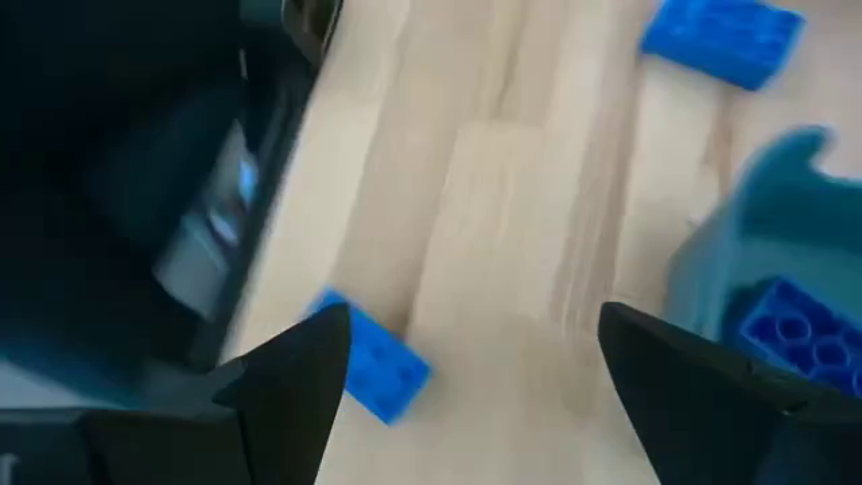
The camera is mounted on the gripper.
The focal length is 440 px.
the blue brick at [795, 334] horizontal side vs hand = right
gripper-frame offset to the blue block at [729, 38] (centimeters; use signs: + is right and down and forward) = 13, -8, 14
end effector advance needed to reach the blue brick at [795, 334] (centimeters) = 5
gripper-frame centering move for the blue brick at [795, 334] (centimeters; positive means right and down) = 14, 4
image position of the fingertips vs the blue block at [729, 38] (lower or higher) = lower
